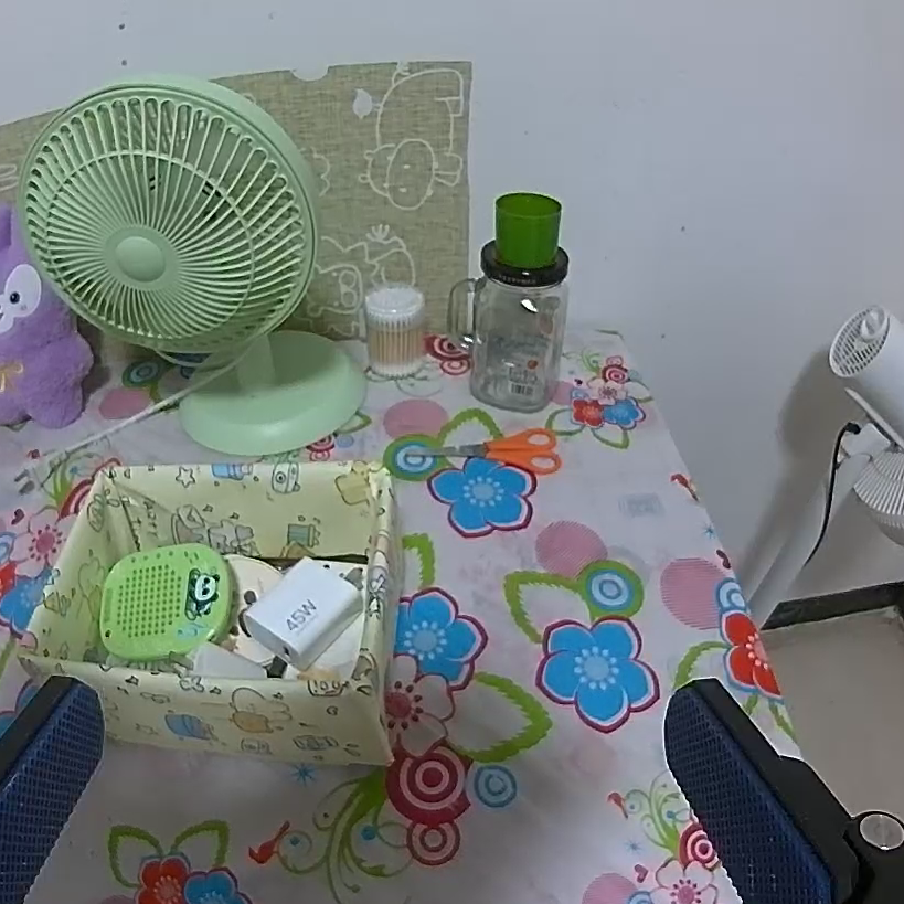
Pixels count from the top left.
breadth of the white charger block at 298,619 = 0.061 m
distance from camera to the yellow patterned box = 0.442 m
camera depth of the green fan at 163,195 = 0.371 m
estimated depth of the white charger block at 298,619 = 0.394 m
